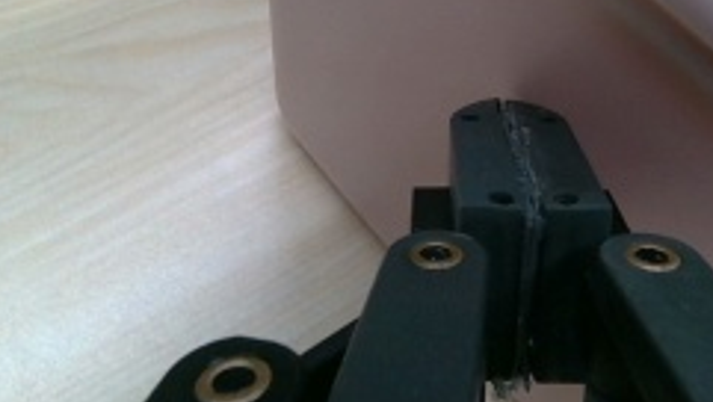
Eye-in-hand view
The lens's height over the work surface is 172 millimeters.
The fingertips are 80 millimeters off the work surface.
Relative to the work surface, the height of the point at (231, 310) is 0 millimeters.
